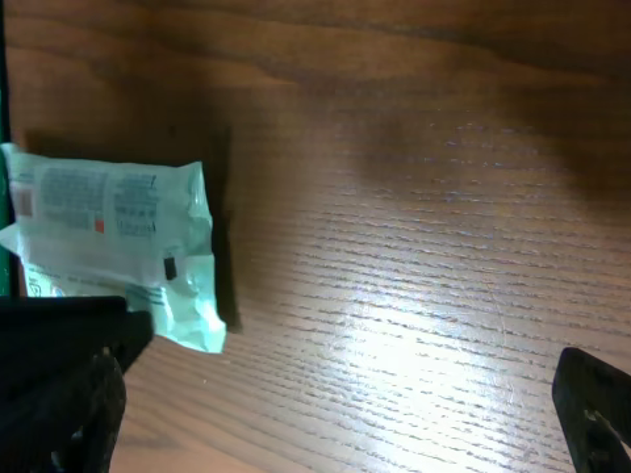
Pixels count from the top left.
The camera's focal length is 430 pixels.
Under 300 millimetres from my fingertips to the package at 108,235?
Yes
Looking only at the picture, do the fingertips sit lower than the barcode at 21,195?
Yes
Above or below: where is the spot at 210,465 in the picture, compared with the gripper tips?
Below
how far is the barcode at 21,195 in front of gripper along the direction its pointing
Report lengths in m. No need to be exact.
0.12 metres
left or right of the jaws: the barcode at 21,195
Left
